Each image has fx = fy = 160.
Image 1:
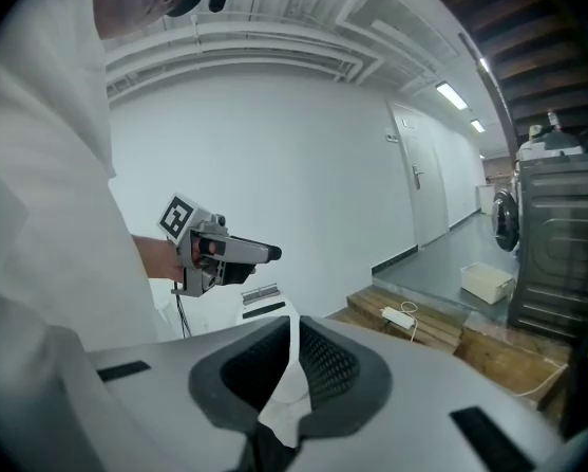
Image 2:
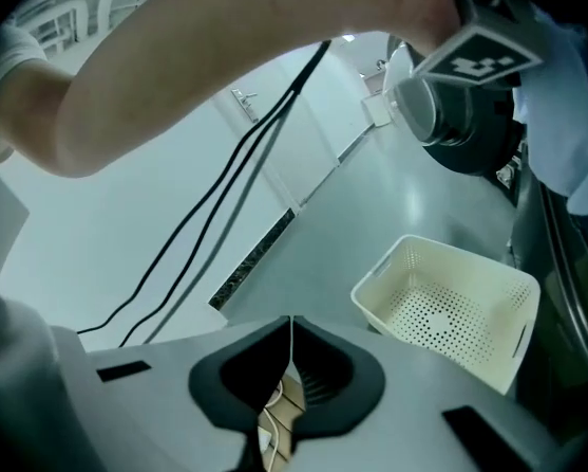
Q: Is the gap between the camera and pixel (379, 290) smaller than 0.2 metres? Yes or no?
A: no
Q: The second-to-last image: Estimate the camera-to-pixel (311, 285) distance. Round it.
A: 1.3 metres
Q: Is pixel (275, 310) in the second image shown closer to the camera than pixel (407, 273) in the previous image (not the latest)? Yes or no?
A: yes
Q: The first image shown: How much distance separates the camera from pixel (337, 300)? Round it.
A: 1.4 metres
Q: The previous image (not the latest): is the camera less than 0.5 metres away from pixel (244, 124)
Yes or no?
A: no
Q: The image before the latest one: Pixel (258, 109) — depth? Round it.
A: 1.2 metres
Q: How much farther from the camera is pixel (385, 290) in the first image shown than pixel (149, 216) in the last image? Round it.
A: 0.7 metres
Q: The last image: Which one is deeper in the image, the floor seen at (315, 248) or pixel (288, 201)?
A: pixel (288, 201)
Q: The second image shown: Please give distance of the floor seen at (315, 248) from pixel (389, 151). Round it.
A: 1.4 metres
